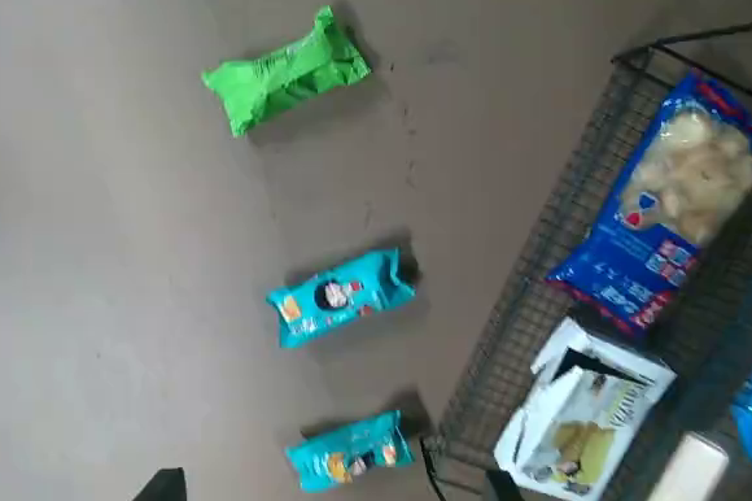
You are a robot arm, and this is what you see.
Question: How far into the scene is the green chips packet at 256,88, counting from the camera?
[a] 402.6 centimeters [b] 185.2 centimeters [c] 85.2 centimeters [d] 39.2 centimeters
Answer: d

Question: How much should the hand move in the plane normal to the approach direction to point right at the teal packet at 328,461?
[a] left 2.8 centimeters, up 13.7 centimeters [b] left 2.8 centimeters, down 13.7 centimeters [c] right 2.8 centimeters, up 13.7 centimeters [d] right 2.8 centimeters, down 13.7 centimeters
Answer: b

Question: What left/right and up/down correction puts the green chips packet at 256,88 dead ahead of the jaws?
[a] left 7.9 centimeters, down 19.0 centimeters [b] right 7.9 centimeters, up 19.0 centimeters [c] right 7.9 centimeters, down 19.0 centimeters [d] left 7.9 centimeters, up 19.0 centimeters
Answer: d

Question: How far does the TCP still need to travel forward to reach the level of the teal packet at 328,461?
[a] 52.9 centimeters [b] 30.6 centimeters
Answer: b

